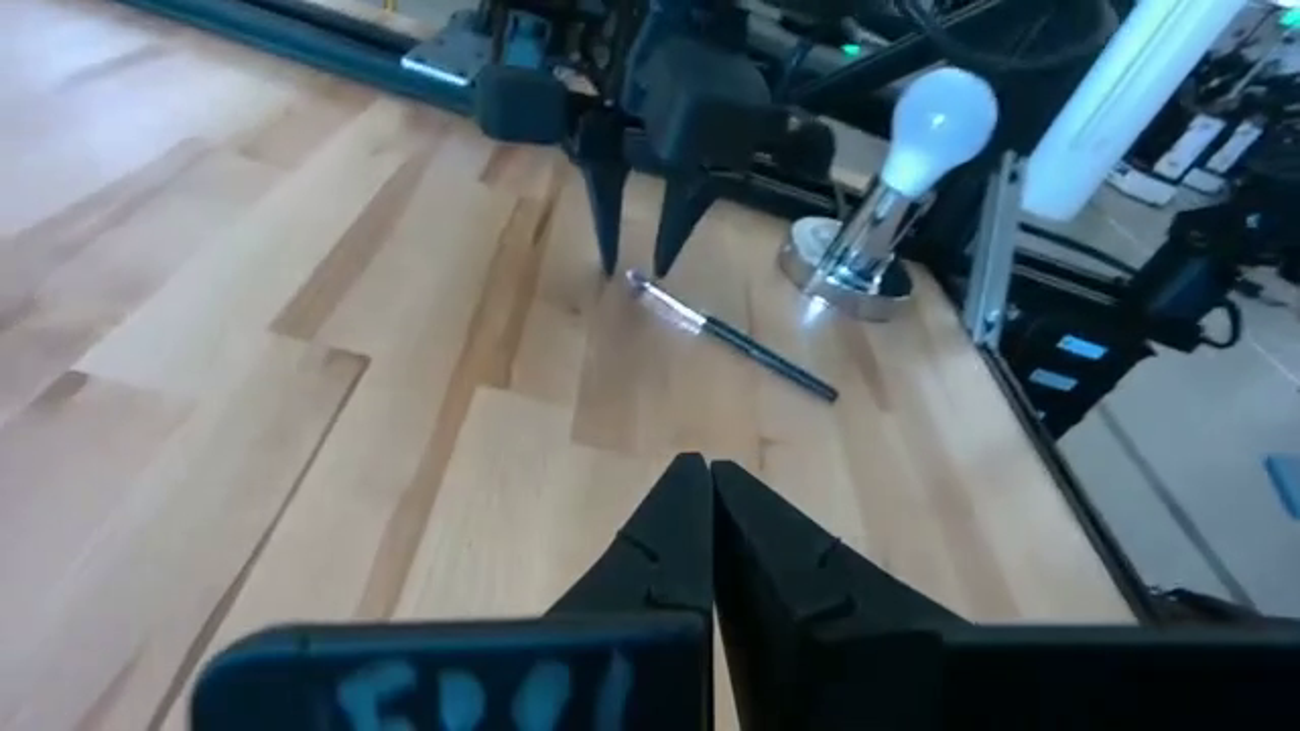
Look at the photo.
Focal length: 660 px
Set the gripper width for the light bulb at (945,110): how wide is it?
5.6 centimetres
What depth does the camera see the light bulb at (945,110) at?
38.2 centimetres
